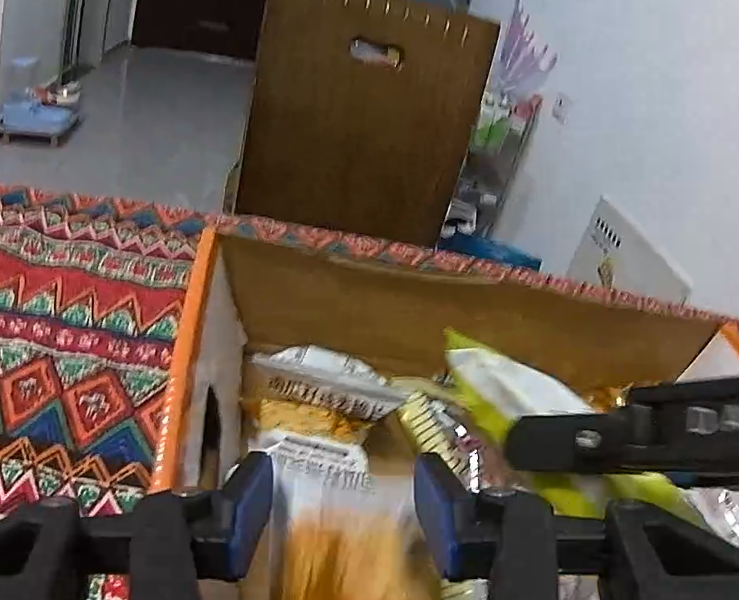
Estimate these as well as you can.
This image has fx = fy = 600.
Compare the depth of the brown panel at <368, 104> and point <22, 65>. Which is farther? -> Point <22, 65> is the farther one.
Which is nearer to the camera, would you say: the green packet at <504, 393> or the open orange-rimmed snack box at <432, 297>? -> The green packet is in front.
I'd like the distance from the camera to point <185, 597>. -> That's 6.6 centimeters.
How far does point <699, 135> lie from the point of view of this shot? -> It's 106.2 centimeters away.
